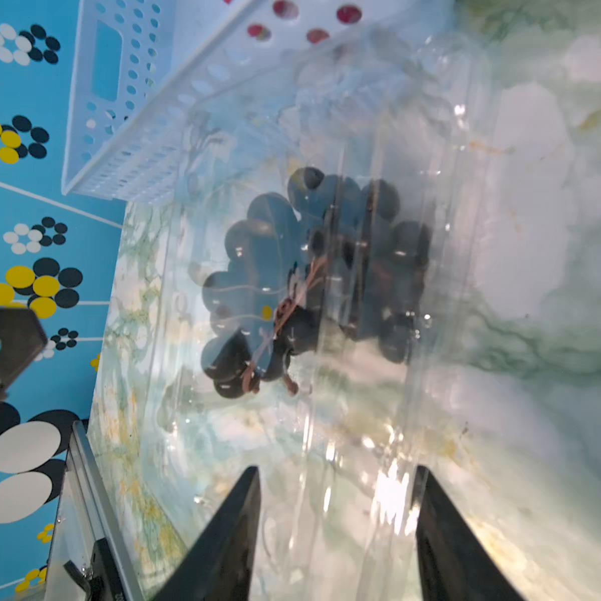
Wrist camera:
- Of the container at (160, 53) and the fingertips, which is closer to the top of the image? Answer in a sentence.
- The container at (160, 53) is nearer the top of the image than the fingertips.
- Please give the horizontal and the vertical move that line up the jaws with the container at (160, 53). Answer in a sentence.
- Lining the jaws up with the container at (160, 53) requires a translation of 0.176 m to the left and 0.141 m up.
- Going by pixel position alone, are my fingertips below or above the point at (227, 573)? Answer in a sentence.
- The fingertips appear above the point at (227, 573) in the picture.
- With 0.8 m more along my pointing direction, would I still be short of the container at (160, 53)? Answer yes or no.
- No
